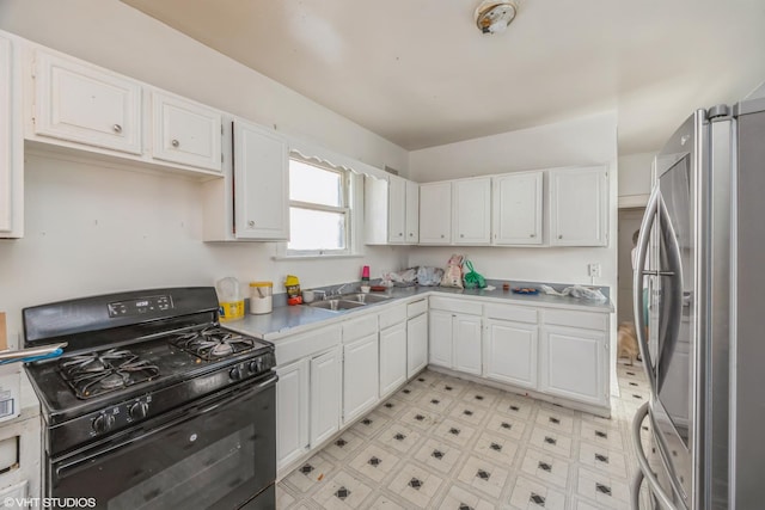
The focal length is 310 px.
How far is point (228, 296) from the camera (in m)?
2.047
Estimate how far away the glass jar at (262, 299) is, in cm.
218.9
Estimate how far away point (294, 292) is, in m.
2.529
